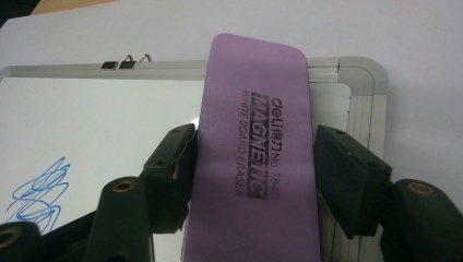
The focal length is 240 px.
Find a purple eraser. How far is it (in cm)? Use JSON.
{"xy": [252, 223], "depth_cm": 8.2}
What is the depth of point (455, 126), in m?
0.12
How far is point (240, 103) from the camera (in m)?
0.10
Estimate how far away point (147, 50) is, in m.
0.23
